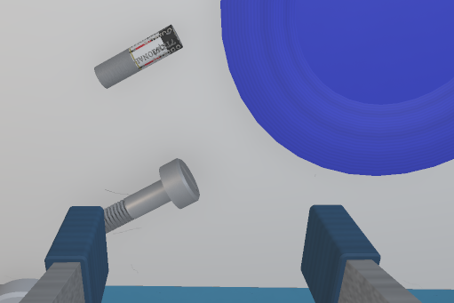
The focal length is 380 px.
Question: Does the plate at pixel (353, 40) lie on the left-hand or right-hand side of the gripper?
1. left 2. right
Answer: 2

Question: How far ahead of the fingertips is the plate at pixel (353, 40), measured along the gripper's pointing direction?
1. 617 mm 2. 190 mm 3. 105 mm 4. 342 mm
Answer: 2

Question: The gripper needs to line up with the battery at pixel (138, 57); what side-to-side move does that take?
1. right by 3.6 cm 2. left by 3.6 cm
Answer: 2

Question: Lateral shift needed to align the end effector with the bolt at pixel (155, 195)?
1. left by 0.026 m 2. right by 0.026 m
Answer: 1

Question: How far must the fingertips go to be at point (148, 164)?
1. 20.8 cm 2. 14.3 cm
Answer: 1

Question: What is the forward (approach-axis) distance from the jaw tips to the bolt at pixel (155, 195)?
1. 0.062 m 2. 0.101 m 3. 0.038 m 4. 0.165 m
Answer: 4

